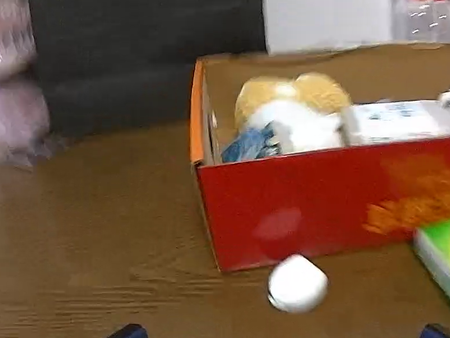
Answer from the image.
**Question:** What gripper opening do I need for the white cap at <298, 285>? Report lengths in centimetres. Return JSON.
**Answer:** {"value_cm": 2.9}

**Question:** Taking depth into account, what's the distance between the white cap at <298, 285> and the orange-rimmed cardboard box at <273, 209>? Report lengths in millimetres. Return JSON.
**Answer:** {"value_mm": 41}

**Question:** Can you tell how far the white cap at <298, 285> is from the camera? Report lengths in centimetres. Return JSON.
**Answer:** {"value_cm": 21.8}

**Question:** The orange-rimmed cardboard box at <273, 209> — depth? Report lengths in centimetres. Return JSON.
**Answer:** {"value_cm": 22.3}

